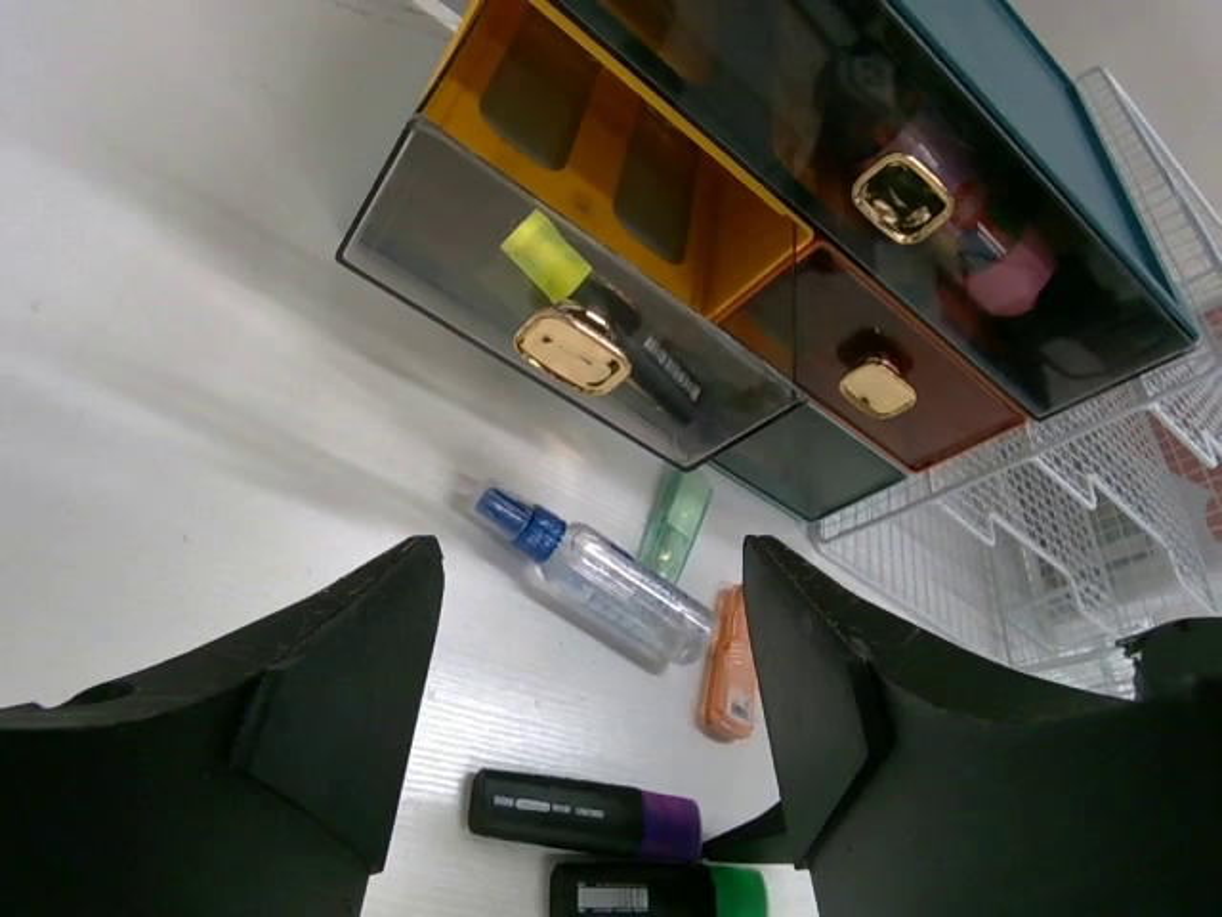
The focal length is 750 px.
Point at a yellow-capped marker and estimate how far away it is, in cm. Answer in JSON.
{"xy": [547, 258], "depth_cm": 29.0}
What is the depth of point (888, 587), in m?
0.524
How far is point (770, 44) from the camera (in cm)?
26.3
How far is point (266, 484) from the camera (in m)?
0.288
